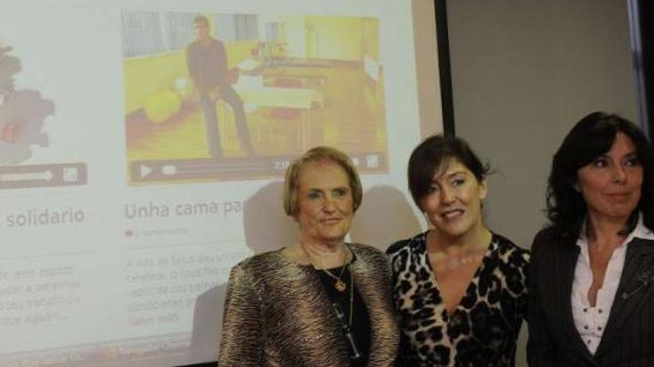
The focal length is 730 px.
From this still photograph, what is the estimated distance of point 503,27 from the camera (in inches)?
117

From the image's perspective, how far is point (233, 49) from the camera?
234cm

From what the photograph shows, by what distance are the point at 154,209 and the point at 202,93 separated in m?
0.39

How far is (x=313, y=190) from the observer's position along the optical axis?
6.38 feet

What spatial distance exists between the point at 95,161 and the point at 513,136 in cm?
166

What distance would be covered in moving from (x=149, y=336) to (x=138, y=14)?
3.24 feet

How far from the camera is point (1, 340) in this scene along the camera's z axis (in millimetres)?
2079

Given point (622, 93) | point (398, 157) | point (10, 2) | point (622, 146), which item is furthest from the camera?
point (622, 93)

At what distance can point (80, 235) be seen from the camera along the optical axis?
215cm

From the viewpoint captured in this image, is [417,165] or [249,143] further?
[249,143]

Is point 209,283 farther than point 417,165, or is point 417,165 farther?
point 209,283

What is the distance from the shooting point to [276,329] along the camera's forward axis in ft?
6.18

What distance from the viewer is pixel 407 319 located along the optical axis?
190cm

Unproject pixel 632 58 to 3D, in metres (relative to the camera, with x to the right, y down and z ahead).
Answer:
(1.34, -0.55, 3.15)

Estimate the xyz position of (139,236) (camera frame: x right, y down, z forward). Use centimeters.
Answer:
(-57, 16, 222)

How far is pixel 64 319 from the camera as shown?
2.13m

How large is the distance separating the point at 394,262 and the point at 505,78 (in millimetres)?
1282

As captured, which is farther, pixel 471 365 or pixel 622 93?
pixel 622 93

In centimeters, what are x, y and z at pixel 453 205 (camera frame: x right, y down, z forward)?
(33, 6, 186)

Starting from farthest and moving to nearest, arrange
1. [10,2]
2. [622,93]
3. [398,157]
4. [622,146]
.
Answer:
[622,93], [398,157], [10,2], [622,146]

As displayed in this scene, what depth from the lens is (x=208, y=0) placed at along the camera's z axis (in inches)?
91.2

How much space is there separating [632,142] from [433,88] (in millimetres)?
950

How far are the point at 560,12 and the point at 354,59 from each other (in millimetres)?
1119
